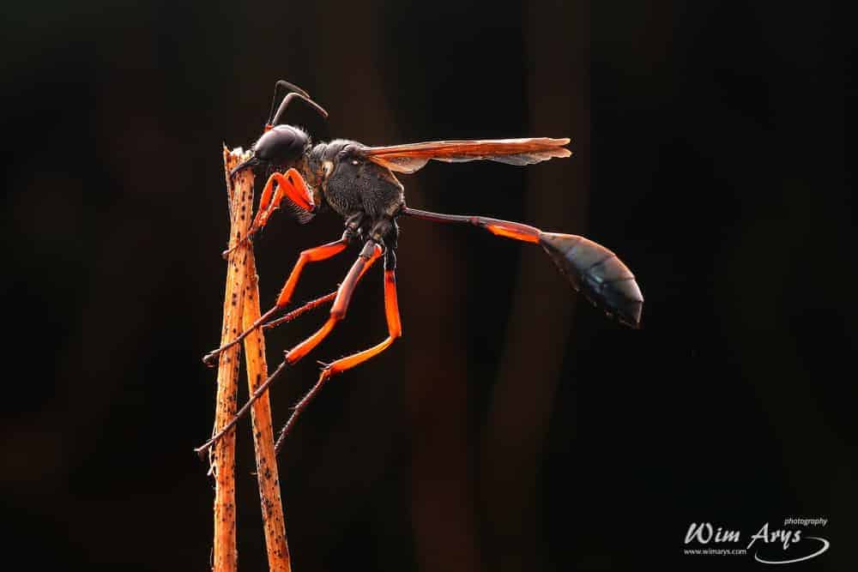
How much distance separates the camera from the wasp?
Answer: 47 mm
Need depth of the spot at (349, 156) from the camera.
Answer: 48 mm
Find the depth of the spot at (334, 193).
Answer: 47 mm
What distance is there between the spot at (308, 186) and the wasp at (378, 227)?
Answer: 3 mm
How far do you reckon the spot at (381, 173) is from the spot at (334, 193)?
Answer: 2 mm
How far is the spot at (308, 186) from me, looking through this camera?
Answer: 48 mm
